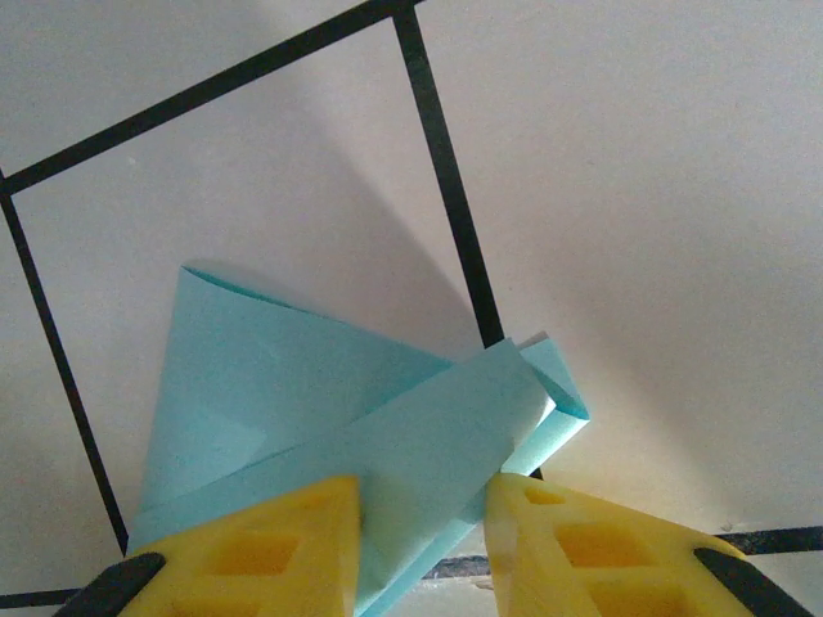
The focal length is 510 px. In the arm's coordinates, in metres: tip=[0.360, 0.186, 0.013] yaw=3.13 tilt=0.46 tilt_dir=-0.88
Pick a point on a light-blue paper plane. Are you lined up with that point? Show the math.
Light-blue paper plane: pixel (284, 397)
Going straight down, the gripper lands at: (422, 501)
Offset right in the image ≈ -0.029 m
Offset up in the image ≈ 0.017 m
Image right, in the arm's axes = (cos(yaw), sin(yaw)) = (cos(3.13), sin(3.13)) = (-1.000, 0.012)
Image up, in the arm's axes = (-sin(yaw), cos(yaw)) = (-0.012, -1.000)
Move = offset right × image right + offset up × image up = -0.029 × (-1.000, 0.012) + 0.017 × (-0.012, -1.000) = (0.029, -0.017) m
New position = tip + move = (0.360, 0.186) + (0.029, -0.017) = (0.389, 0.169) m
Length of the move = √(0.029² + (-0.017)²) = 0.034 m
Lined up (within 0.02 m)? 0.034 ≥ 0.02, so no
